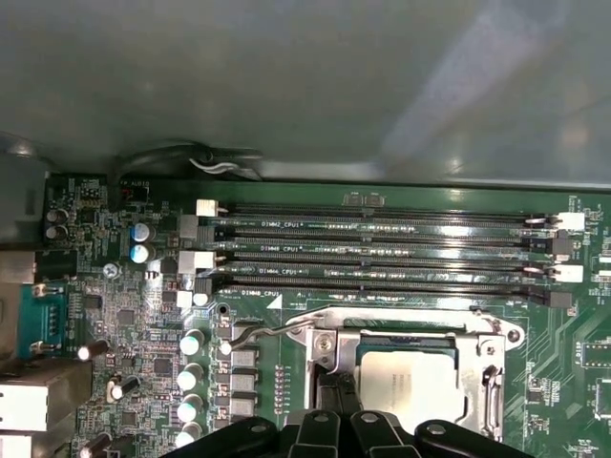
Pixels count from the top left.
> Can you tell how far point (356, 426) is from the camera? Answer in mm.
101 millimeters
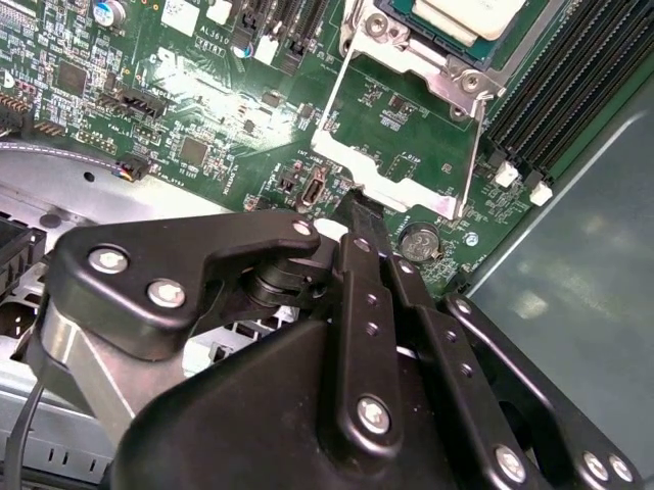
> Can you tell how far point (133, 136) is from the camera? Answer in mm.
189 millimeters
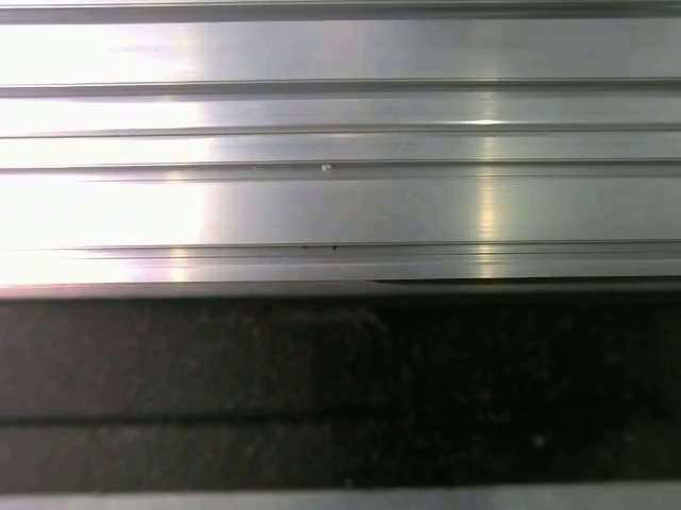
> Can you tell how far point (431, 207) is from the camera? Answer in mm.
211 millimeters
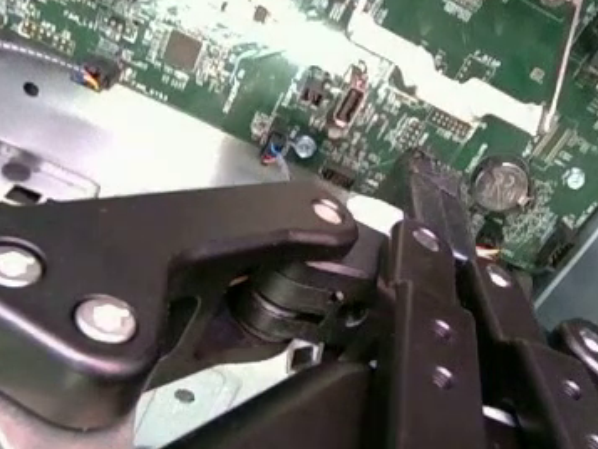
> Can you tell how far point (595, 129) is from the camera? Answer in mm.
229 millimeters
